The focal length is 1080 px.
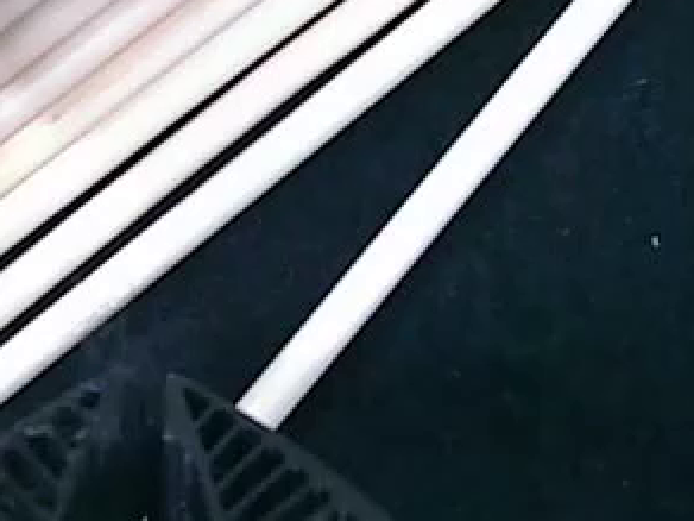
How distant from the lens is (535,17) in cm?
14.7

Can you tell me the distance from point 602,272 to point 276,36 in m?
0.053

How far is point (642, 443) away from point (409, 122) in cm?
5.1

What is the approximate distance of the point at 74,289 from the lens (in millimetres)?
138

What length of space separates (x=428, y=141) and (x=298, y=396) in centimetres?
3.8

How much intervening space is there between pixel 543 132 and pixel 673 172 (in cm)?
1.8

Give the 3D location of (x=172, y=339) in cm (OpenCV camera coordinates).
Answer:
(-2.3, 1.0, 14.1)

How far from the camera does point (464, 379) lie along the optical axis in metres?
0.144

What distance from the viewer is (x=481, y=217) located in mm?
145

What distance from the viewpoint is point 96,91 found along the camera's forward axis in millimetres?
140

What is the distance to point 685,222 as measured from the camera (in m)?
0.148

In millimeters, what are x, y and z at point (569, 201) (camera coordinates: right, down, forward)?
(29, -8, 147)

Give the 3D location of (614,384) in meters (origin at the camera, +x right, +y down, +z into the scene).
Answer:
(0.034, 0.016, 0.146)

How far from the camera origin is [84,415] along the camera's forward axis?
119mm

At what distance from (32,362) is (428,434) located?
0.053 metres

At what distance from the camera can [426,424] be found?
144mm

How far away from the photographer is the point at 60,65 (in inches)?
5.48
